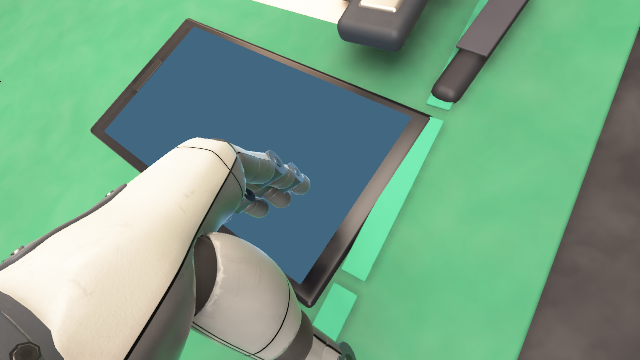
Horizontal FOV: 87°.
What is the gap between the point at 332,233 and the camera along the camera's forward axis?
0.253m

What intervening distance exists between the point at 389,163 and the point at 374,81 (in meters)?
0.084

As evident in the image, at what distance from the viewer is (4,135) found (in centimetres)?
42.6

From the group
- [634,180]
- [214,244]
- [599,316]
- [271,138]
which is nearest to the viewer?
[214,244]

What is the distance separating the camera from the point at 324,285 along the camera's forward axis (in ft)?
0.802

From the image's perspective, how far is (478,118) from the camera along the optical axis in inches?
10.32

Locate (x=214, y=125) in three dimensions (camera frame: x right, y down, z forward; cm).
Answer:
(-10.2, -5.3, 32.7)

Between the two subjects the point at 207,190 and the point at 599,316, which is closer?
the point at 207,190

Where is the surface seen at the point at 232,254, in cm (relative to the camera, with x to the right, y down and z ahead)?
(-2.5, 2.1, 9.7)

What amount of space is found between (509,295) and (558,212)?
6.5cm

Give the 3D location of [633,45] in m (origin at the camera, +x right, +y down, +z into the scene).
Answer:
(0.241, -0.103, 0.259)

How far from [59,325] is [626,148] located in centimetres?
31.5

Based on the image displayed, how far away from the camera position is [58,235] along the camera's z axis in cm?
7.6

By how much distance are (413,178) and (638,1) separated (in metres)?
0.225

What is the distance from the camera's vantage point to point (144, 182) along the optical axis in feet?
0.331

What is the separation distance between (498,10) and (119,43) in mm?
436

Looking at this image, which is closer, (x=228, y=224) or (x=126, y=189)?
(x=126, y=189)

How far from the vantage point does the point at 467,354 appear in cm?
20.6

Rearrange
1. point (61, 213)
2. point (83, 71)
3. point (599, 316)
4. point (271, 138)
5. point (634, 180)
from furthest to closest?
point (83, 71) > point (61, 213) > point (271, 138) > point (634, 180) > point (599, 316)

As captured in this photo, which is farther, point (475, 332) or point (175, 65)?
point (175, 65)

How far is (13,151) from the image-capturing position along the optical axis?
408 mm

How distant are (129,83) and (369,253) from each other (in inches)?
13.58

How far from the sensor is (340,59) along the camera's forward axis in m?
0.323
